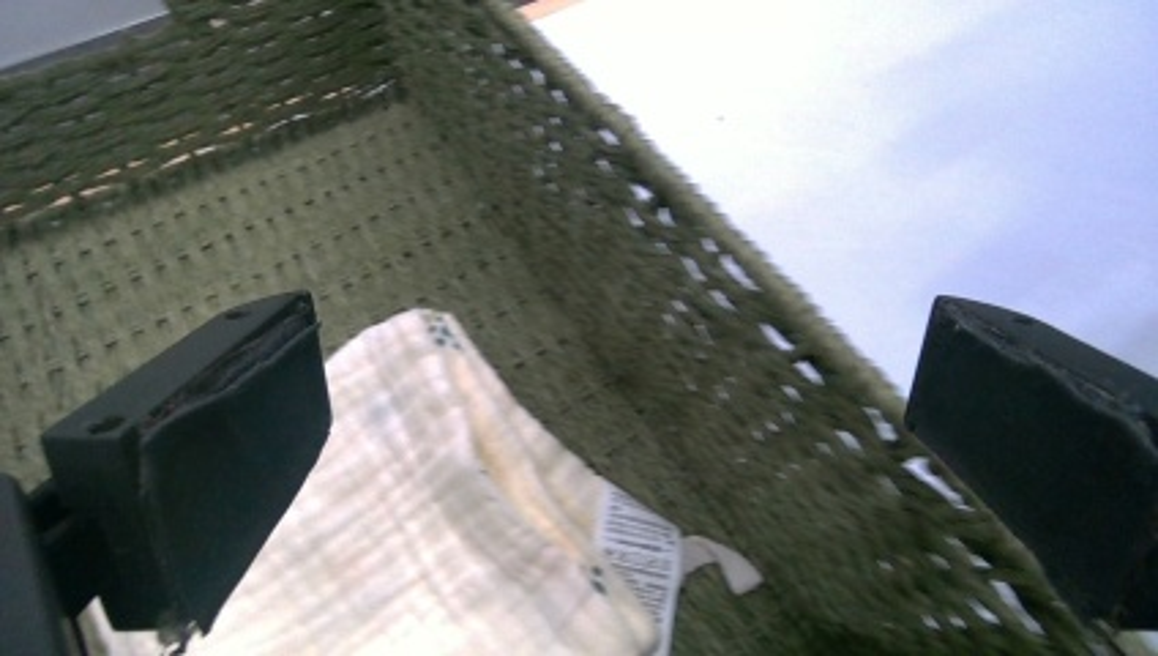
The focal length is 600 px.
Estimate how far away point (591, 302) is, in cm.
22.2
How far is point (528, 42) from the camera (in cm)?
16.9
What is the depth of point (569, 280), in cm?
22.9
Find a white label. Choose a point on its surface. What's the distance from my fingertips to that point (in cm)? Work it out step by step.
Where the fingertips would meet: at (605, 302), depth ≈ 10.8 cm
White label: at (637, 539), depth ≈ 19.4 cm
Forward = object depth - fingertip depth = 19.4 - 10.8 = 8.6 cm
Right of the fingertips ≈ 1.4 cm
Down from the fingertips ≈ 7.4 cm
Distance = √(forward² + right² + down²) = √(8.6² + 1.4² + 7.4²) = 11.4 cm
